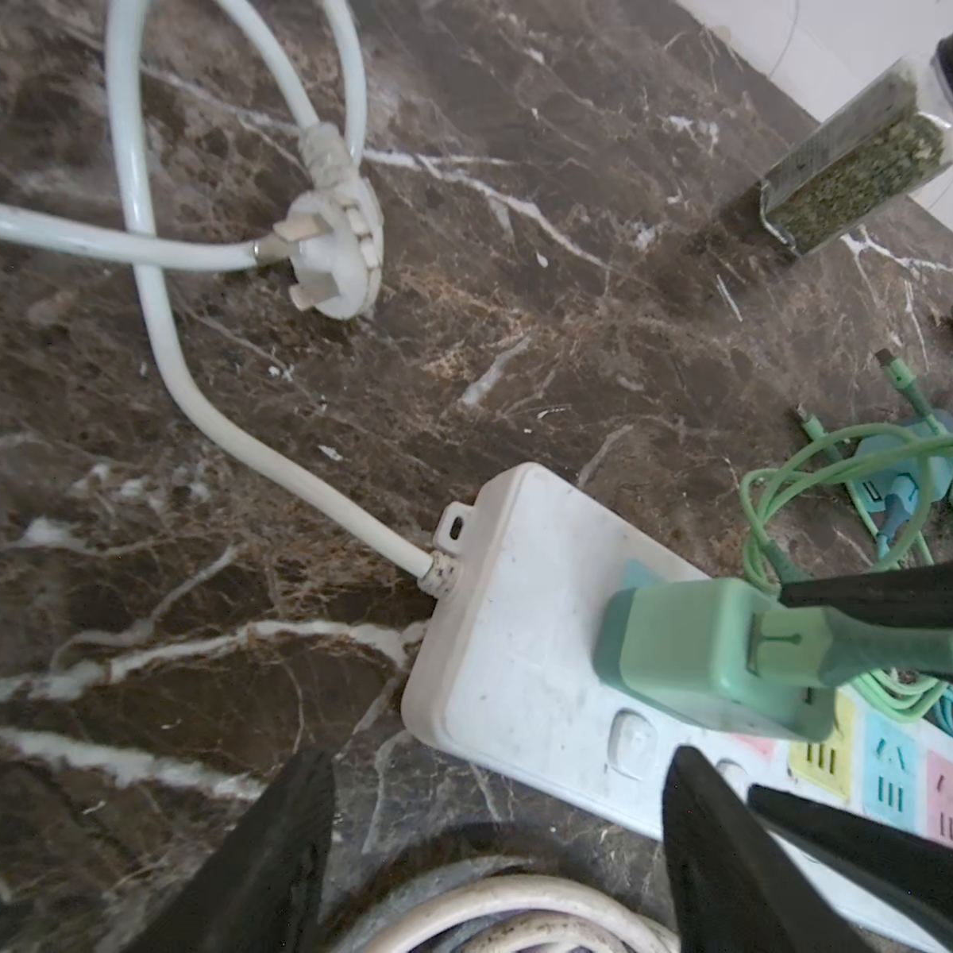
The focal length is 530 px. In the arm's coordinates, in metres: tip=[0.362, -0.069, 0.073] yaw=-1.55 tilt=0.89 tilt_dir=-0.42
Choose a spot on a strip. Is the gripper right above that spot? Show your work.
Strip: at (525, 610)
Spot straight below the gripper: (380, 739)
Error right in the picture ~ 0.030 m
Error up in the picture ~ 0.031 m
Picture right, in the arm's axes = (cos(yaw), sin(yaw)) = (cos(-1.55), sin(-1.55)) = (0.021, -1.000)
Picture up, in the arm's axes = (-sin(yaw), cos(yaw)) = (1.000, 0.021)
Move = error right * picture right + error up * picture up = 0.030 * (0.021, -1.000) + 0.031 * (1.000, 0.021) = (0.032, -0.029) m
Goal = tip + move = (0.362, -0.069) + (0.032, -0.029) = (0.394, -0.098) m
Length of the move = sqrt(0.032**2 + (-0.029)**2) = 0.043 m
Lined up (within 0.02 m)? 0.043 >= 0.02, so no
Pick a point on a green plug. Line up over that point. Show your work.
Green plug: at (706, 660)
Spot straight below the gripper: (380, 739)
Error right in the picture ~ 0.051 m
Error up in the picture ~ 0.019 m
Picture right, in the arm's axes = (cos(yaw), sin(yaw)) = (cos(-1.55), sin(-1.55)) = (0.021, -1.000)
Picture up, in the arm's axes = (-sin(yaw), cos(yaw)) = (1.000, 0.021)
Move = error right * picture right + error up * picture up = 0.051 * (0.021, -1.000) + 0.019 * (1.000, 0.021) = (0.020, -0.051) m
Goal = tip + move = (0.362, -0.069) + (0.020, -0.051) = (0.382, -0.120) m
Length of the move = sqrt(0.020**2 + (-0.051)**2) = 0.055 m
Lined up to begin with (within 0.02 m)? 0.055 >= 0.02, so no
